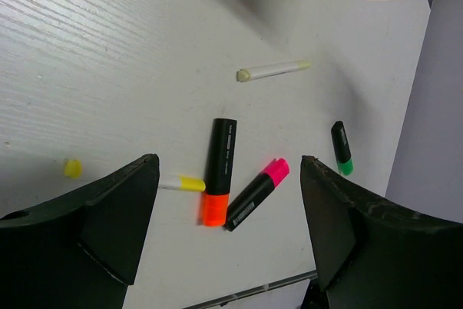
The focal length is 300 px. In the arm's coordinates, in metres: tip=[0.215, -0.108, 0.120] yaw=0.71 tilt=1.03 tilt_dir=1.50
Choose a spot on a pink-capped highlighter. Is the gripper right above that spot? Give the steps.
Pink-capped highlighter: at (266, 182)
Spot straight below the gripper: (118, 128)
Gap right in the picture ≈ 0.159 m
Gap up in the picture ≈ -0.089 m
Picture right, in the arm's axes = (cos(yaw), sin(yaw)) = (cos(0.71), sin(0.71)) = (0.758, 0.652)
Picture up, in the arm's axes = (-sin(yaw), cos(yaw)) = (-0.652, 0.758)
Move = gap right × picture right + gap up × picture up = 0.159 × (0.758, 0.652) + (-0.089) × (-0.652, 0.758) = (0.179, 0.036) m
Target = tip + move = (0.215, -0.108) + (0.179, 0.036) = (0.394, -0.072) m
Distance to move = √(0.179² + 0.036²) = 0.183 m
Lined up (within 0.02 m)? 0.183 ≥ 0.02, so no
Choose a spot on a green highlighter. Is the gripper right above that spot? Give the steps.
Green highlighter: at (339, 137)
Spot straight below the gripper: (118, 128)
Gap right in the picture ≈ 0.352 m
Gap up in the picture ≈ -0.076 m
Picture right, in the arm's axes = (cos(yaw), sin(yaw)) = (cos(0.71), sin(0.71)) = (0.758, 0.652)
Picture up, in the arm's axes = (-sin(yaw), cos(yaw)) = (-0.652, 0.758)
Move = gap right × picture right + gap up × picture up = 0.352 × (0.758, 0.652) + (-0.076) × (-0.652, 0.758) = (0.316, 0.172) m
Target = tip + move = (0.215, -0.108) + (0.316, 0.172) = (0.531, 0.064) m
Distance to move = √(0.316² + 0.172²) = 0.360 m
Lined up (within 0.02 m)? 0.360 ≥ 0.02, so no
